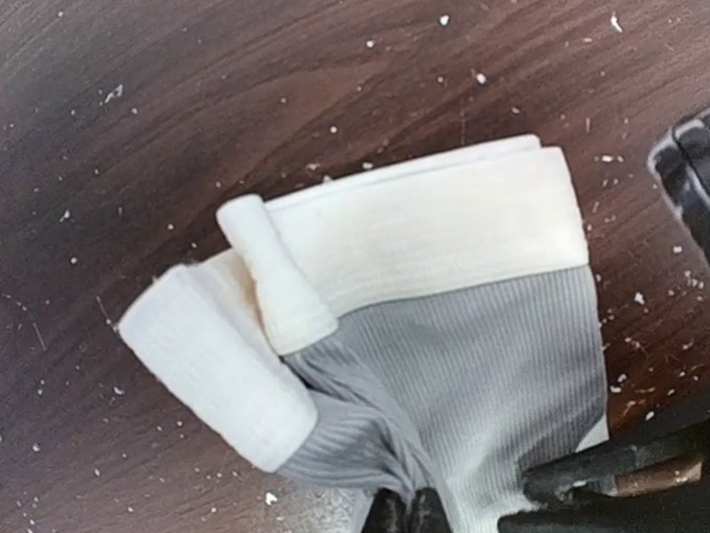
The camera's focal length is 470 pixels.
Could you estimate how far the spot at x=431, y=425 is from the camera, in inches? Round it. Somewhere near 5 in.
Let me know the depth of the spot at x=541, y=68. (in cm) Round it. 15 cm from the camera.
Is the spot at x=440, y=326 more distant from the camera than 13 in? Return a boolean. False
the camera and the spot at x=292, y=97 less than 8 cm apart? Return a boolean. False
